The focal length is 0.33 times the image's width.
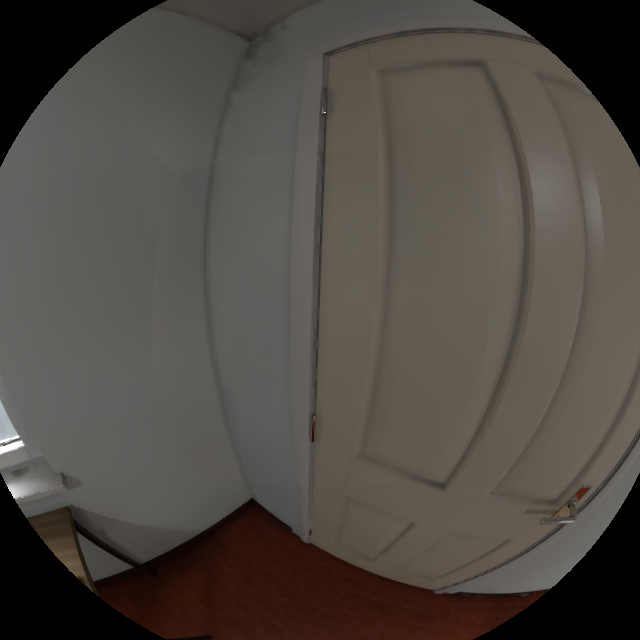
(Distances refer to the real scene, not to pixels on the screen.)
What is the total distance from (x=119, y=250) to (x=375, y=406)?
2.416 ft

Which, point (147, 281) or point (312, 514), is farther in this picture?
point (312, 514)

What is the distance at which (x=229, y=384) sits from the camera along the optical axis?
0.676m

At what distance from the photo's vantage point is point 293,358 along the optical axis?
436 mm

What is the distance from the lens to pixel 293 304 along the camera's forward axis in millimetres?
407

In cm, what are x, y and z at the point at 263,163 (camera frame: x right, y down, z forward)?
(-13.5, -37.4, 40.3)

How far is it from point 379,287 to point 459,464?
1.227ft

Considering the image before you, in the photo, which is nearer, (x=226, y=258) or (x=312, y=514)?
(x=226, y=258)

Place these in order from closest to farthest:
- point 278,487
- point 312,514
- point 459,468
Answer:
point 459,468 < point 312,514 < point 278,487

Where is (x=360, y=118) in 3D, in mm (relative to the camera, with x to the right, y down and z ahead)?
(73, -363, 258)

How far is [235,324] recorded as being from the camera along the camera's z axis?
56.9 centimetres

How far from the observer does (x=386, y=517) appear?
0.405 m

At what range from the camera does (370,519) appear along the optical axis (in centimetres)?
43.8

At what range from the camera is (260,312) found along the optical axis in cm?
49.2

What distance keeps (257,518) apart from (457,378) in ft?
4.646

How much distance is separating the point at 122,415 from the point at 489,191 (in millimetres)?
1003

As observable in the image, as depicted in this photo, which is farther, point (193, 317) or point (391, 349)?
point (193, 317)

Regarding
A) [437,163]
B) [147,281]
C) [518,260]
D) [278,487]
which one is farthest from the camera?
[278,487]

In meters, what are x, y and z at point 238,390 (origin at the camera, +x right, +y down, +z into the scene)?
(-0.269, 0.233, 0.645)

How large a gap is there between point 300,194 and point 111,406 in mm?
773

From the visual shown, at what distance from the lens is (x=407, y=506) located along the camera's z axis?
35.3 cm

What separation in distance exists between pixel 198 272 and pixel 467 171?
2.393 feet

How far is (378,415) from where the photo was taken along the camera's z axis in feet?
1.218
